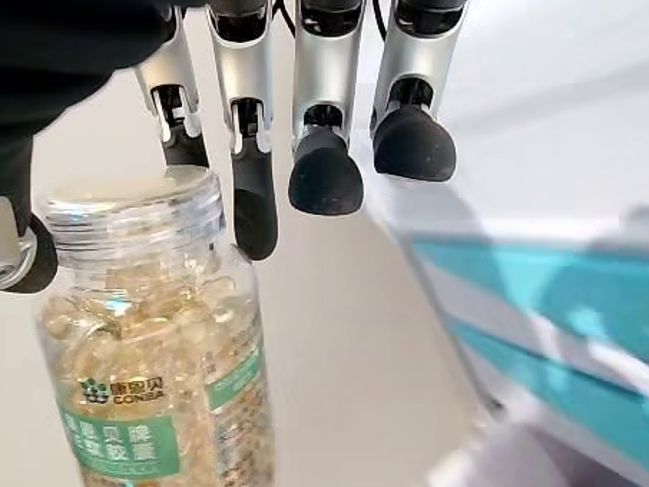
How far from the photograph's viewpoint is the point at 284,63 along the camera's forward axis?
0.58m

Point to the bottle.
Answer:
[162, 428]

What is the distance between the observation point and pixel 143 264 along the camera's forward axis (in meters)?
0.10

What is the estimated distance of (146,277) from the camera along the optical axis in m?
0.10

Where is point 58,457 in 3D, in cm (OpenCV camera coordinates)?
(-31.9, 25.7, 50.8)

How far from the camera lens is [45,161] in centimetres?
49.1

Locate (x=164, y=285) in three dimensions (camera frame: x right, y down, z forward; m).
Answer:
(-0.036, 0.010, 0.097)

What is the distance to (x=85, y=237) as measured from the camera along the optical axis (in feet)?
0.30

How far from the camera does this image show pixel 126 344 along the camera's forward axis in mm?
92

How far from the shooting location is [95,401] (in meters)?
0.09

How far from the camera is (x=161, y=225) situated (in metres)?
0.10
